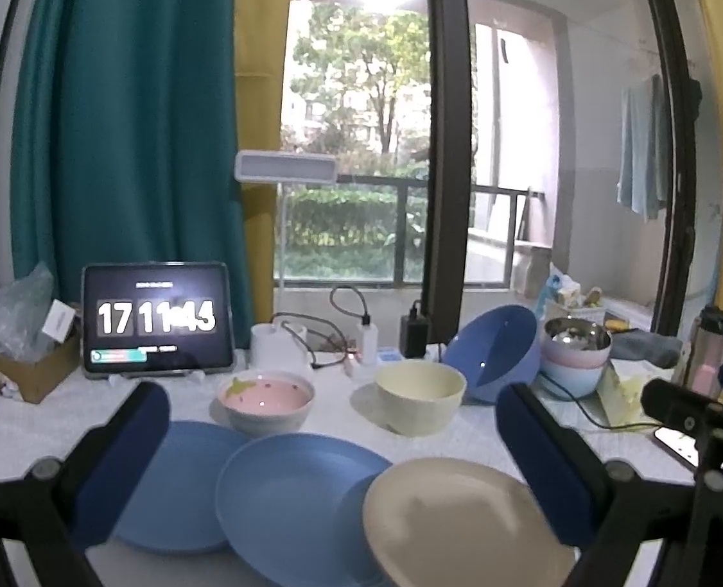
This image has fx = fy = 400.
Depth reading at the spot at 520,335?
57.4 centimeters

What's the distance to the tilted blue bowl at 492,351 from the camera position?
62.4 centimeters

Give an estimate of the distance between the spot at 537,378 and the tilted blue bowl at 492,351.
9.8 centimeters

Which is closest to the camera between the pink strawberry bowl at 267,399 and the beige plate at 461,535?
the beige plate

Who's farther from the camera here, the spot at 537,378 or the spot at 304,573?
the spot at 537,378

Give me the depth of the spot at 487,165.
224.7 centimeters

